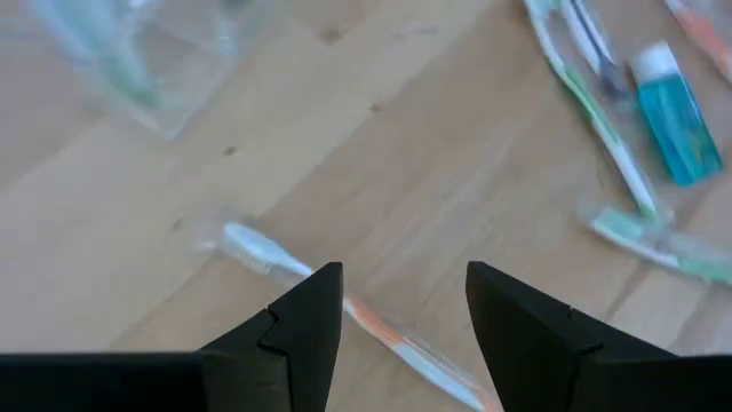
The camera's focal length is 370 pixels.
| the white cap forward distance from tips along the tool axis | 0.159 meters |
| the toothbrush at pixel (247, 245) forward distance from tips along the tool axis | 0.070 meters |
| the small teal tube forward distance from tips along the tool axis | 0.148 meters |
| sideways and up-down end effector shift to the small teal tube | 0.180 meters to the right, then 0.040 meters up |
| left or right from the fingertips to the white cap | right |
| the white cap above/below tool axis (wrist cam) | 0.063 meters up |
| the toothbrush at pixel (247, 245) side relative to gripper (left/right) | left |
